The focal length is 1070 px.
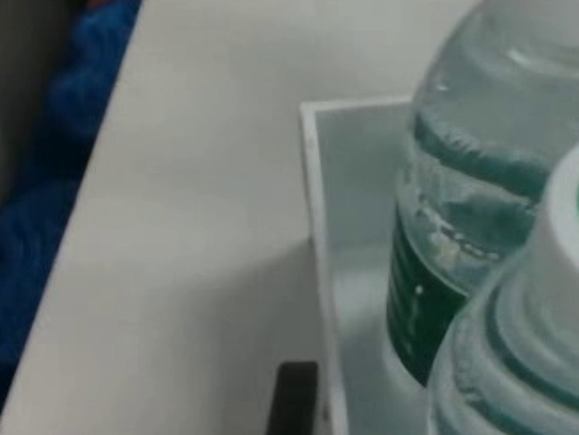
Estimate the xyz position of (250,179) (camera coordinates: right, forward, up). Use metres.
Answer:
(-0.014, 0.398, 0.014)

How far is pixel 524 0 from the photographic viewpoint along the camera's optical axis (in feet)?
0.616

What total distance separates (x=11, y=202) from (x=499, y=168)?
1.581 ft

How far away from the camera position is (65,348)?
367mm

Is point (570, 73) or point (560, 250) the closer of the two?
point (560, 250)

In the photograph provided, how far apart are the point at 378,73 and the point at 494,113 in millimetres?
215

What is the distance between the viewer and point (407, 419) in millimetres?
337

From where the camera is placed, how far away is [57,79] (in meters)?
0.707

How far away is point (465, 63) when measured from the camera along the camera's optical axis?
212 millimetres

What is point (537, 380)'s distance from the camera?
0.574 ft

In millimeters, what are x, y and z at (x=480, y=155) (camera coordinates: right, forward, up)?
(39, 217, 13)

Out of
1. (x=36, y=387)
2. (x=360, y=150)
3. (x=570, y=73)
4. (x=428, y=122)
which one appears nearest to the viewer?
(x=570, y=73)

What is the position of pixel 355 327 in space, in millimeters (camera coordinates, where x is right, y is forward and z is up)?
(22, 357, -36)

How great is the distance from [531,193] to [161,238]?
0.641 feet

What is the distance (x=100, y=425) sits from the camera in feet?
1.148

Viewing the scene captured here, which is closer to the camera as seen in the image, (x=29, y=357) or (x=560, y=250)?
(x=560, y=250)

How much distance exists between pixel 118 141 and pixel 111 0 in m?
0.355

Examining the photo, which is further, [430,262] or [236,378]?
[236,378]

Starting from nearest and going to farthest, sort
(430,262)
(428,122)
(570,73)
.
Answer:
(570,73), (428,122), (430,262)

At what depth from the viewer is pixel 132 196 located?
0.398 m

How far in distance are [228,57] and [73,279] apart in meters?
0.111

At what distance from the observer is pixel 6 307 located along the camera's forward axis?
0.601 m

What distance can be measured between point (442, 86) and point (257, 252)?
0.171m
